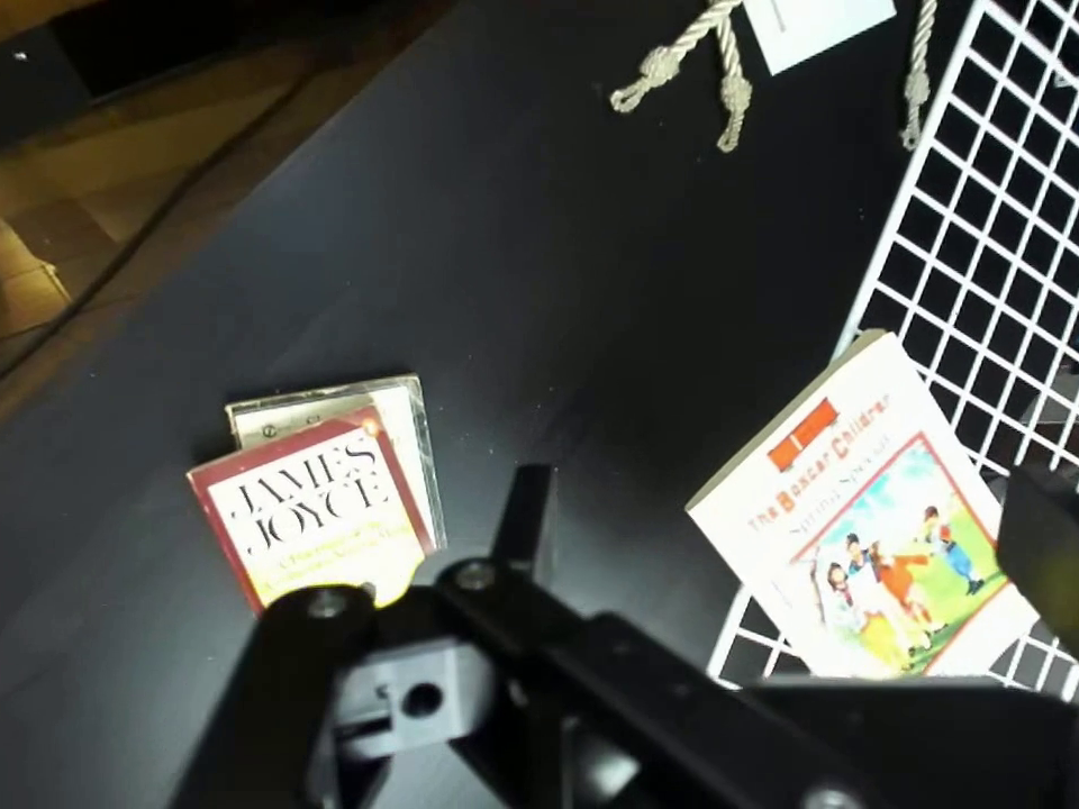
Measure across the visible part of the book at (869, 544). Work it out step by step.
Physical size ≈ 13.4 cm
Edge pixels: (772, 619), (972, 466)
Apparent size = √((972 − 772)² + (619 − 466)²) = 252 px
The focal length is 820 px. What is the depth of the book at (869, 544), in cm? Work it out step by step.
Distance = focal length × physical size ÷ apparent size = 820 × 13.4 ÷ 252 = 43.6 cm
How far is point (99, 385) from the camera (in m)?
0.45
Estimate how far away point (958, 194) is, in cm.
67.3
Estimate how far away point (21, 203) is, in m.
0.79
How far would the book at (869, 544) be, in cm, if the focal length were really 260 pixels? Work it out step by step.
Distance = focal length × physical size ÷ apparent size = 260 × 13.4 ÷ 252 = 13.8 cm
